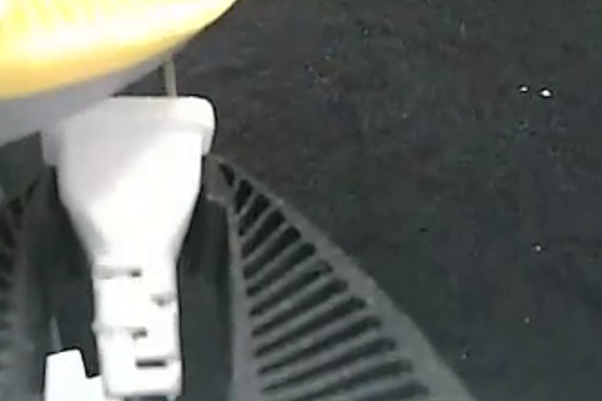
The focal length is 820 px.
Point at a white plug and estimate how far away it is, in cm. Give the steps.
Pixel: (126, 155)
Edge pixels: (122, 398), (130, 97)
Size in the image = √((130 − 122)² + (398 − 97)²) = 301 px
Real size ≈ 4.1 cm
Depth = focal length × real size ÷ size in the image = 820 × 4.1 ÷ 301 = 11.2 cm
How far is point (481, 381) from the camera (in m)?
0.201
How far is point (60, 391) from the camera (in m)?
0.177
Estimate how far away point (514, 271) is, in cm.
21.4
